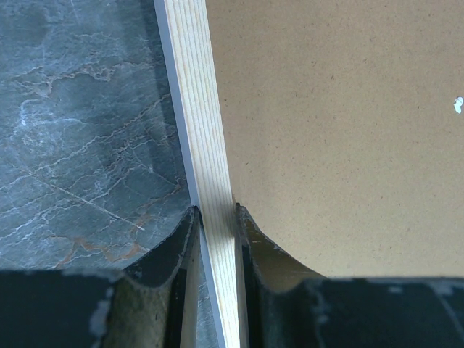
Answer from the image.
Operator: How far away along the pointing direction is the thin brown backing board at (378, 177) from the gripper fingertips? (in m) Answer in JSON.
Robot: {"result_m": 0.030}
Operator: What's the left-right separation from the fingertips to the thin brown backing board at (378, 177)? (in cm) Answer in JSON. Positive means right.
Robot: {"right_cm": 9.0}
